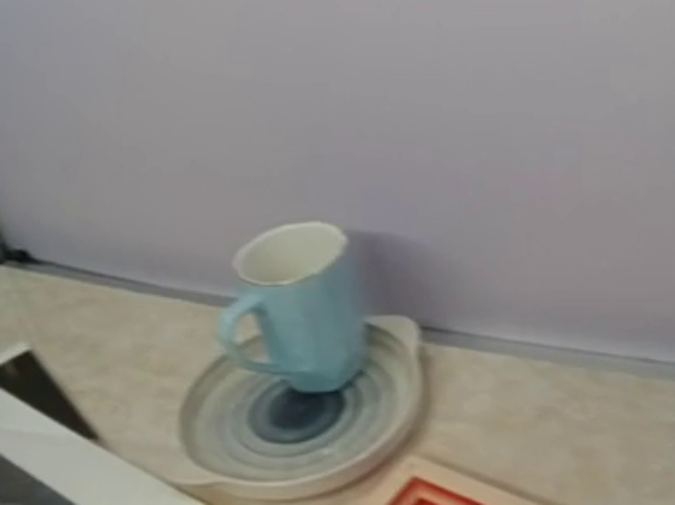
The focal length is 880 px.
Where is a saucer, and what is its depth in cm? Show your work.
Location: (273, 442)
Opposite edges: (184, 448), (423, 385)
Span in pixels = sqrt((423 - 184)**2 + (448 - 385)**2) = 247 px
Actual span ~ 18.0 cm
Depth = focal length * actual span / span in pixels = 880 * 18.0 / 247 = 64.1 cm
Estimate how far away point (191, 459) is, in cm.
59.6
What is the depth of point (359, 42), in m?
0.63
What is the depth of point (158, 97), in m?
0.75
